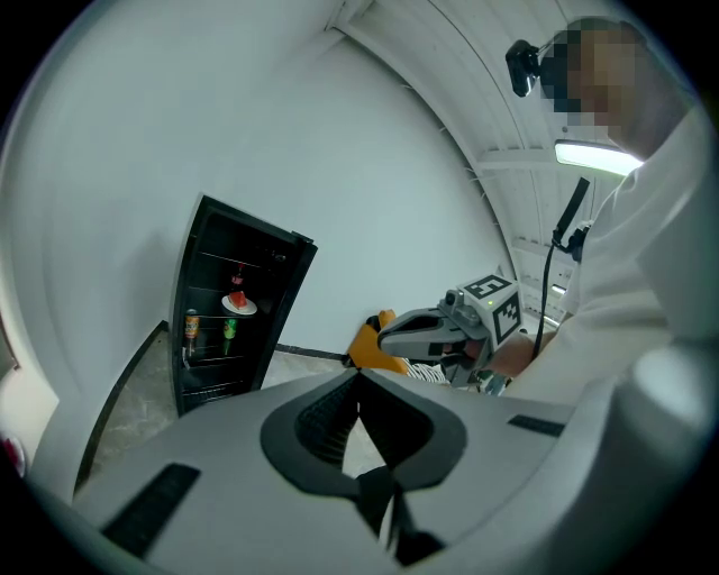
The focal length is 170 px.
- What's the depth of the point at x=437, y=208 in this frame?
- 5.1 ft
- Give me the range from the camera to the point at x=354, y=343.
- 5.5 ft
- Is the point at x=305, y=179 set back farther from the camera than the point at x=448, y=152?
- no
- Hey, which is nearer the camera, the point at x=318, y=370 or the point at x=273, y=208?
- the point at x=273, y=208
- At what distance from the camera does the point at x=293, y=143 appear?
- 2.8 ft
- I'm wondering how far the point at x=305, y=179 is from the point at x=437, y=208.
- 4.3 ft
